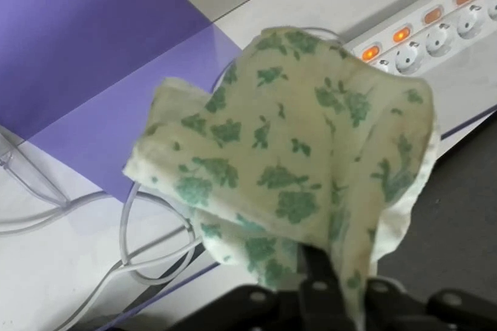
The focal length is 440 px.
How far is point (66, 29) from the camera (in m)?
0.51
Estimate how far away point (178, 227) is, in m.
0.66
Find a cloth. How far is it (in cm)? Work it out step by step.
Position in the image: (292, 155)
Opposite edges: (238, 264), (329, 42)
Size in pixels = √((329 - 238)² + (264 - 42)²) = 240 px
True size ≈ 9.5 cm
Distance from the camera = focal length × true size / size in pixels = 440 × 9.5 / 240 = 17.4 cm
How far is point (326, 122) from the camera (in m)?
0.17
